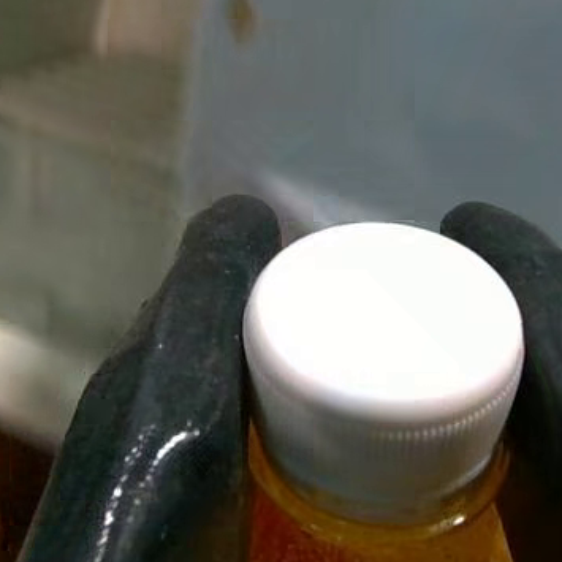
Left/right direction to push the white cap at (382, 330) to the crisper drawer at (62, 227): left.
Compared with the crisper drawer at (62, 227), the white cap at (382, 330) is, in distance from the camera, closer.
